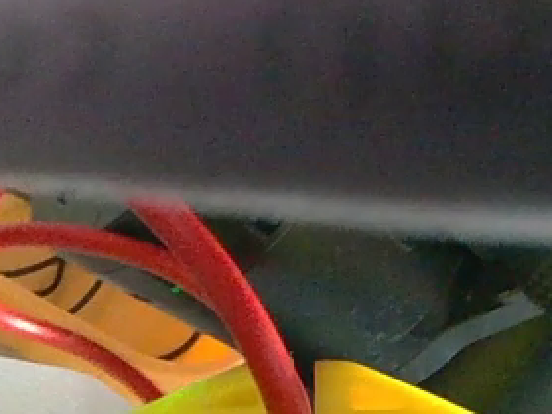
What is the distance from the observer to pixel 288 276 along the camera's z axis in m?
0.109

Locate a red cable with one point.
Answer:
[265,377]

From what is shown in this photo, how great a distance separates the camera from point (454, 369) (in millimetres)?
142

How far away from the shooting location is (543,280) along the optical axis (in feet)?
0.356

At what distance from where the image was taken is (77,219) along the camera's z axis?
110 mm

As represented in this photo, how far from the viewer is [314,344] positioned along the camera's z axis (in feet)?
0.385

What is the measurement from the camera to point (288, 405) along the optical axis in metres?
0.069

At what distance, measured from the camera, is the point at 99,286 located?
389 mm

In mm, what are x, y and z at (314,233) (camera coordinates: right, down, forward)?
(5, 4, 107)

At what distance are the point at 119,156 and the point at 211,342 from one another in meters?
0.352

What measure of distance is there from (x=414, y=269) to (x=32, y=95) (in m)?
0.080

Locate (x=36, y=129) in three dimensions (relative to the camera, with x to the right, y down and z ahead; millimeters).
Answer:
(-14, -5, 45)

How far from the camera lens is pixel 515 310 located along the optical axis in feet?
0.443
